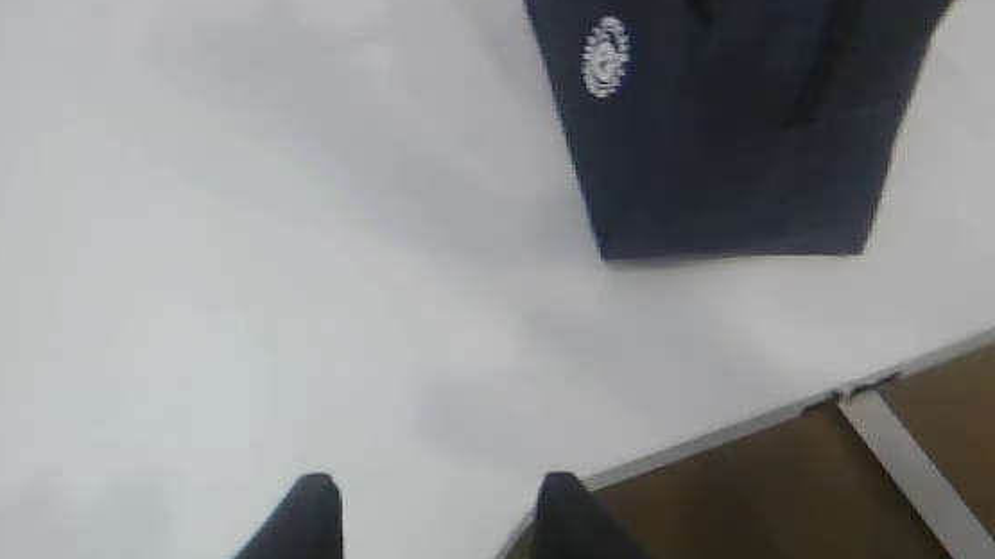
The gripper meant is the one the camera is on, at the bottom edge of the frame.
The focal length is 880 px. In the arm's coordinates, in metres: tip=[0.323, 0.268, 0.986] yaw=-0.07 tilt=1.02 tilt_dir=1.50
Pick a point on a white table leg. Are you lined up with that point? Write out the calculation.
White table leg: pixel (942, 507)
Where the gripper would land if it went straight down: below the picture
Offset right in the picture ≈ 0.183 m
Offset up in the picture ≈ 0.087 m
Picture right, in the arm's axes = (cos(yaw), sin(yaw)) = (cos(-0.07), sin(-0.07)) = (0.998, -0.070)
Picture up, in the arm's axes = (-sin(yaw), cos(yaw)) = (0.070, 0.998)
Move = offset right * picture right + offset up * picture up = 0.183 * (0.998, -0.070) + 0.087 * (0.070, 0.998) = (0.189, 0.074) m
New position = tip + move = (0.323, 0.268) + (0.189, 0.074) = (0.512, 0.342) m
Distance to move = sqrt(0.189^2 + 0.074^2) = 0.203 m
Lined up (within 0.02 m)? 0.203 >= 0.02, so no
